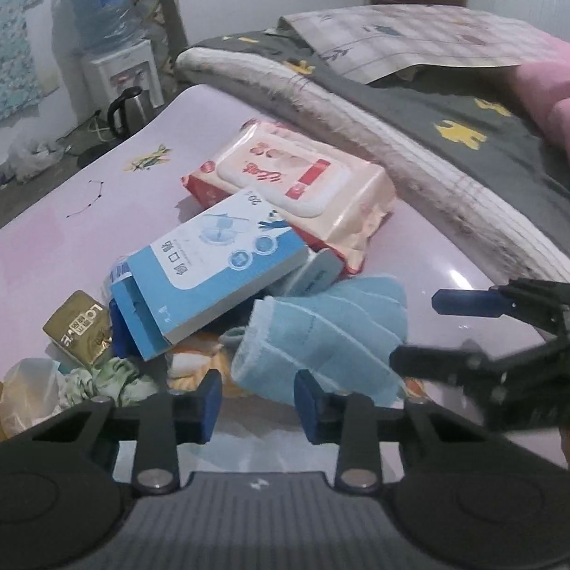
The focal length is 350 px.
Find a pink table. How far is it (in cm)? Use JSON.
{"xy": [69, 222], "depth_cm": 38.4}
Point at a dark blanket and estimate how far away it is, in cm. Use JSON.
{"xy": [463, 134], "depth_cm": 37.0}
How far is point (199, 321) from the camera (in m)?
0.222
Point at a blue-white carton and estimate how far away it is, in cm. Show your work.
Pixel: (208, 268)
Endpoints: (123, 318), (283, 219)
Span in pixels = √((283 - 123)² + (318 - 219)²) = 188 px
Real span ≈ 13.3 cm
Distance from the camera = focal length × real span / span in pixels = 350 × 13.3 / 188 = 24.8 cm
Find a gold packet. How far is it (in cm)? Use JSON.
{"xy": [81, 328], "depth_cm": 27.1}
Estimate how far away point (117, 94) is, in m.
1.246
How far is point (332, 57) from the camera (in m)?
0.458
